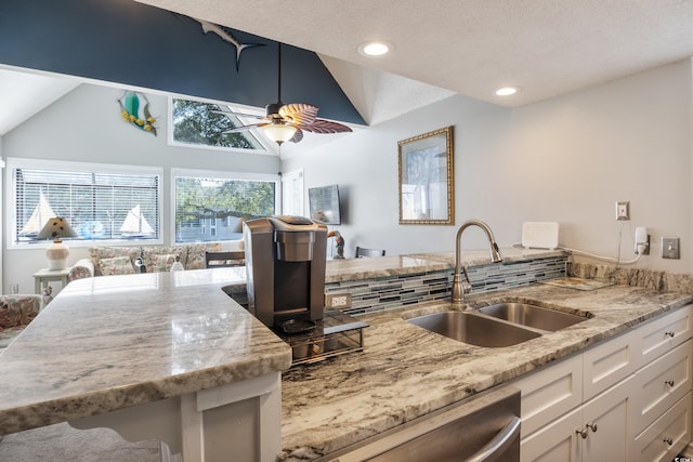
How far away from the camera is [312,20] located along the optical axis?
1.41m

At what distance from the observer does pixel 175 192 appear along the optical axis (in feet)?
18.0

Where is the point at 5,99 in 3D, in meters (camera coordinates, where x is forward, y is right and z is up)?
(3.45, -3.41, 1.32)

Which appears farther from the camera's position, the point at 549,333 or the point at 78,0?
the point at 78,0

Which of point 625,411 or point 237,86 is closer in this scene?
point 625,411

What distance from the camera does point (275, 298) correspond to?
1.05 meters

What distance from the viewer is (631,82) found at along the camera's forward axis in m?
2.00

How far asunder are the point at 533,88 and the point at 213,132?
5009mm

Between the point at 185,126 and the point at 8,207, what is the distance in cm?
251

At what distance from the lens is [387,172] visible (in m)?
3.97

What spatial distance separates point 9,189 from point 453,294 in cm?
565

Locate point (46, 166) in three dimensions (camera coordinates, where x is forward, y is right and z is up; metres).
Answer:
(4.61, -4.03, 0.87)

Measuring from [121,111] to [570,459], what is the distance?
20.2 feet

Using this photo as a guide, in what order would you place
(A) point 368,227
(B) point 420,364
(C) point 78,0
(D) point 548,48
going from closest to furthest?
(B) point 420,364 < (D) point 548,48 < (C) point 78,0 < (A) point 368,227

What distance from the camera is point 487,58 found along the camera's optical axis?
175 centimetres

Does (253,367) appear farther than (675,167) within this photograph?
No

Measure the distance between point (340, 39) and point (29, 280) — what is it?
209 inches

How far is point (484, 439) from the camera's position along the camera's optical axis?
83 centimetres

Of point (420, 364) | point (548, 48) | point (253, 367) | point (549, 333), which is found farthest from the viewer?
point (548, 48)

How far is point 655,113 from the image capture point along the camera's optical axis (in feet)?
6.26

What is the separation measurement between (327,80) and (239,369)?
3965 mm

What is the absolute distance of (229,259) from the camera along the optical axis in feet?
9.95

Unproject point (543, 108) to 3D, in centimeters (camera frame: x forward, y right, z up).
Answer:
(242, 138, 86)
